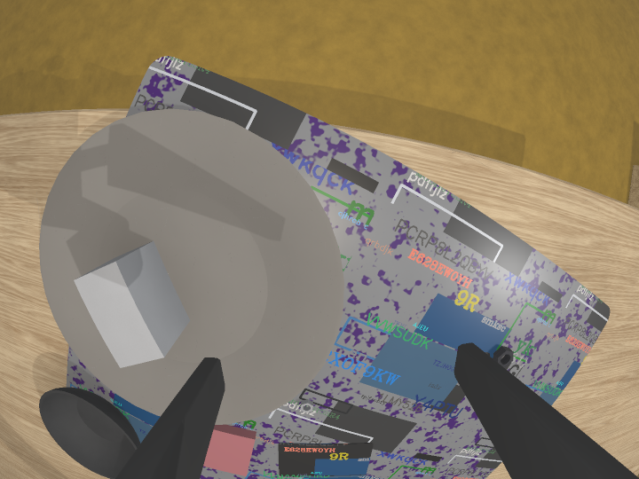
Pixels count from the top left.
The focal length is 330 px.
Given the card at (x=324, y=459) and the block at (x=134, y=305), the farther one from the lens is the card.
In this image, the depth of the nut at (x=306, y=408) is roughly 9 in.
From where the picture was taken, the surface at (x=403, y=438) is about 10 in away.
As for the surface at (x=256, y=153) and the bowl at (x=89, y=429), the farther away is the bowl at (x=89, y=429).
